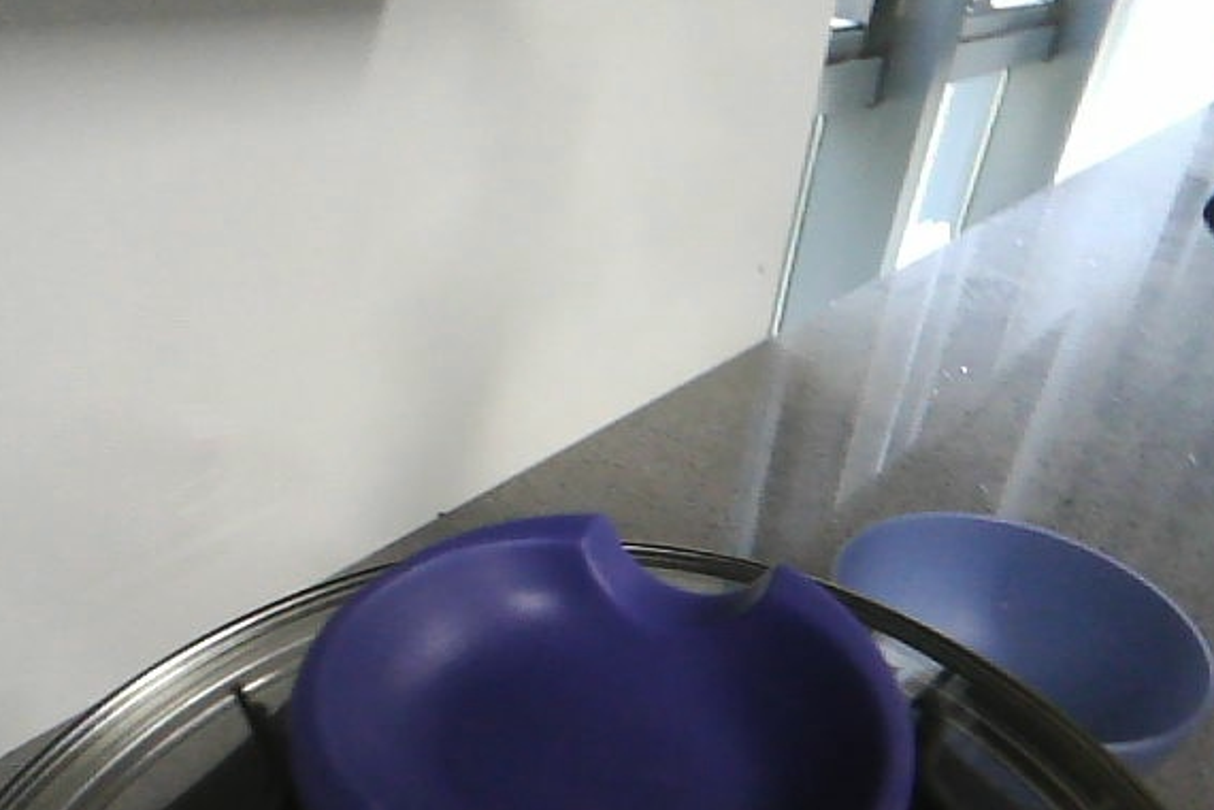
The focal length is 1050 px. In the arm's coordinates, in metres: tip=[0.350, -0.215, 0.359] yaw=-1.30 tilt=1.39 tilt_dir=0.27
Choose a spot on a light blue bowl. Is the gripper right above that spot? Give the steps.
Light blue bowl: pixel (1040, 604)
Where the gripper would land: (596, 759)
Gap right in the picture ≈ 0.227 m
Gap up in the picture ≈ 0.308 m
Picture right, in the arm's axes = (cos(yaw), sin(yaw)) = (cos(-1.30), sin(-1.30)) = (0.267, -0.964)
Picture up, in the arm's axes = (-sin(yaw), cos(yaw)) = (0.964, 0.267)
Move = gap right * picture right + gap up * picture up = 0.227 * (0.267, -0.964) + 0.308 * (0.964, 0.267) = (0.358, -0.137) m
New position = tip + move = (0.350, -0.215) + (0.358, -0.137) = (0.708, -0.352) m
Length of the move = sqrt(0.358^2 + (-0.137)^2) = 0.383 m
Lined up (within 0.02 m)? 0.383 >= 0.02, so no
